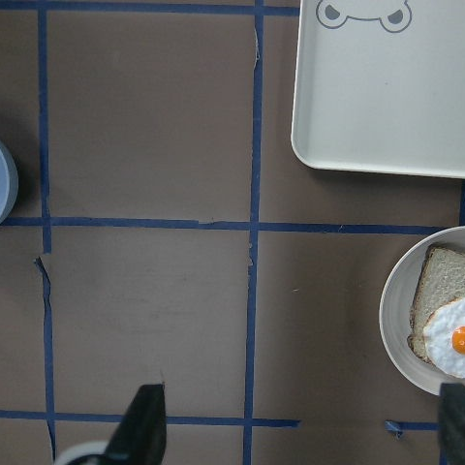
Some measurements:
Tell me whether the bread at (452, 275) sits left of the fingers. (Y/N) N
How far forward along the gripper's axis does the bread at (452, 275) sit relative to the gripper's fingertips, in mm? 342
